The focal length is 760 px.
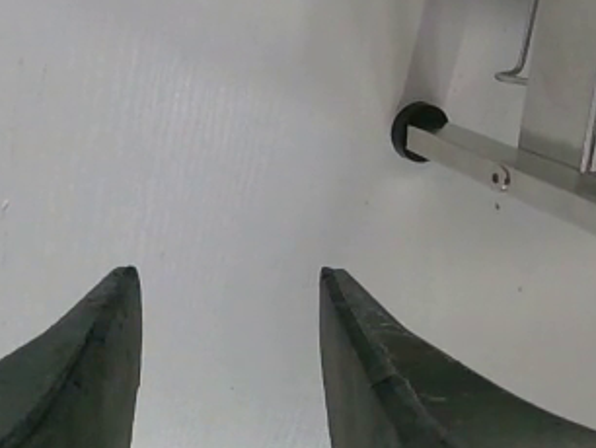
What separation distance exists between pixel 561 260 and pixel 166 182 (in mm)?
204

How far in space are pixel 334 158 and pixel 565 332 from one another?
0.172 metres

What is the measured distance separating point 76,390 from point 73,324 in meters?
0.024

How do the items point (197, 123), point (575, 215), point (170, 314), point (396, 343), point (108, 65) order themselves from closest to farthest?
1. point (396, 343)
2. point (575, 215)
3. point (108, 65)
4. point (197, 123)
5. point (170, 314)

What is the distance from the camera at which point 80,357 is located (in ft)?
0.318

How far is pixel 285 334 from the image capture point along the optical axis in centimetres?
31.8

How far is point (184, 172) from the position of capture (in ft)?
0.895

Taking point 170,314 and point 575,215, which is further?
point 170,314

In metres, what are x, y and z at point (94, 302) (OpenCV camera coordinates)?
(-0.033, 0.013, 0.122)

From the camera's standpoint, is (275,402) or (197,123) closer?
(197,123)

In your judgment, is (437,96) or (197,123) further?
(437,96)

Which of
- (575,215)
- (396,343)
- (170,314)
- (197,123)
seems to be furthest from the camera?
(170,314)

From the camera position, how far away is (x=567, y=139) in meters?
0.247

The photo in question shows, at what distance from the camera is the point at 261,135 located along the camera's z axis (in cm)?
28.1

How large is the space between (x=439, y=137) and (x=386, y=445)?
212 mm

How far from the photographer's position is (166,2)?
249 mm

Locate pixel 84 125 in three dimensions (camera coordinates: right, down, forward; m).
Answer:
(-0.072, -0.033, 0.251)

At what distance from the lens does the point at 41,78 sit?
0.785 ft

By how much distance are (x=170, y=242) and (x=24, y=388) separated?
19.5 cm

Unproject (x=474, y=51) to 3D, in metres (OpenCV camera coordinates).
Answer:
(0.071, -0.070, 0.310)

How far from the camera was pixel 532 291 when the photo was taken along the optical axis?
1.224 ft

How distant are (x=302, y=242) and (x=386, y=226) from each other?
0.039 metres

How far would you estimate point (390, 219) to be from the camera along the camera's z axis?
32.1 centimetres
